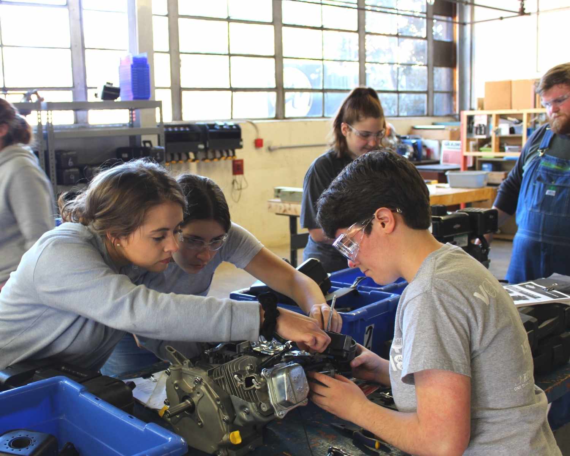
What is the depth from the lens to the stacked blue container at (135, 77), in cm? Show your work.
Opposite edges: (135, 55), (135, 100)
Physical size parallel to the image plane ≈ 35.5 cm
Size in the image = 100 - 55 = 45 px
Focal length ≈ 600 px
Distance from the camera = focal length * physical size / size in the image = 600 * 35.5 / 45 = 473.3 cm
